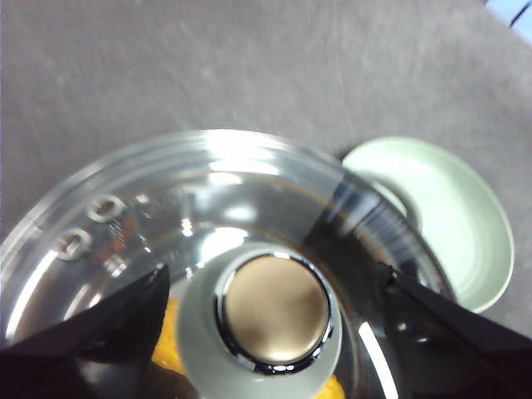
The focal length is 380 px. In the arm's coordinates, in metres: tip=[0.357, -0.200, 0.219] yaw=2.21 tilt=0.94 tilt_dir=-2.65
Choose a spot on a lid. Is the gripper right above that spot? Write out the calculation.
Lid: at (326, 234)
Going straight down, the gripper lands at: (265, 288)
Error right in the picture: about 0.056 m
Error up in the picture: about 0.070 m
Picture right, in the arm's axes = (cos(yaw), sin(yaw)) = (cos(2.21), sin(2.21)) = (-0.597, 0.803)
Picture up, in the arm's axes = (-sin(yaw), cos(yaw)) = (-0.803, -0.597)
Move = error right * picture right + error up * picture up = 0.056 * (-0.597, 0.803) + 0.070 * (-0.803, -0.597) = (-0.090, 0.003) m
Target = tip + move = (0.357, -0.200) + (-0.090, 0.003) = (0.267, -0.197) m
Length of the move = sqrt((-0.090)^2 + 0.003^2) = 0.090 m
Lined up (within 0.02 m)? 0.090 >= 0.02, so no
